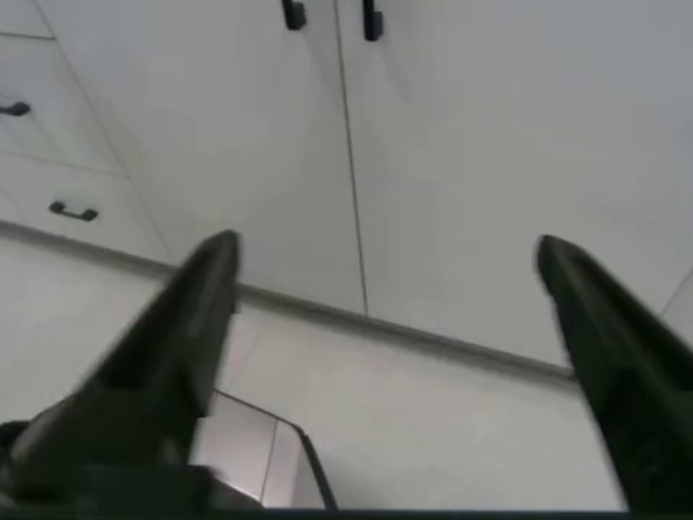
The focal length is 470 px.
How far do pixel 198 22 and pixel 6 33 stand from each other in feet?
1.052

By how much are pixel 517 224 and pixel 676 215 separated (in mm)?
158

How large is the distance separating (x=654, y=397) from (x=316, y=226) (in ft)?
2.094

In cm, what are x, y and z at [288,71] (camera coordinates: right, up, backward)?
(-6.3, 20.6, -51.8)

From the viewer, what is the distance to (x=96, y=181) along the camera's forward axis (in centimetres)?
83.9

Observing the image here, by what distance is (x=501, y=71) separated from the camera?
432 millimetres

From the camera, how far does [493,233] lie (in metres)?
0.585

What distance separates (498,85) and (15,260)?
1.158 metres

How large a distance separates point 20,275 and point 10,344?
0.189m

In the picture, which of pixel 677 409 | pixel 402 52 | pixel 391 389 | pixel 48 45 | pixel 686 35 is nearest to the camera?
pixel 677 409

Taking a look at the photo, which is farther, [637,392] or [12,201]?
[12,201]

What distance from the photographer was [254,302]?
38.46 inches

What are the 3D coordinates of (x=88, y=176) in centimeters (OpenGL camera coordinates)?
(-44.7, 14.5, -83.4)

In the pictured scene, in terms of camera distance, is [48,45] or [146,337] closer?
[146,337]

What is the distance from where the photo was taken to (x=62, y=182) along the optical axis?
886 millimetres

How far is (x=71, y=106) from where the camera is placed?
2.313ft

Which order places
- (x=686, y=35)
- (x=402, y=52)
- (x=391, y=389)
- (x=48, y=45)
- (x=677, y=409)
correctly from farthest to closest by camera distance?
(x=391, y=389) → (x=48, y=45) → (x=402, y=52) → (x=686, y=35) → (x=677, y=409)

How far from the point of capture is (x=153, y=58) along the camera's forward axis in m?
0.575

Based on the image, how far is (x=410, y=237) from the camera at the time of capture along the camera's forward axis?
0.649 metres

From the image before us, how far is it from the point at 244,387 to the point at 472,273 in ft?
1.537

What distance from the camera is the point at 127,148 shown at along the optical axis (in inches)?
28.73

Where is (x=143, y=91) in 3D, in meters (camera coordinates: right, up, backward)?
(-0.264, 0.220, -0.624)

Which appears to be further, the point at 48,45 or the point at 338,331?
the point at 338,331
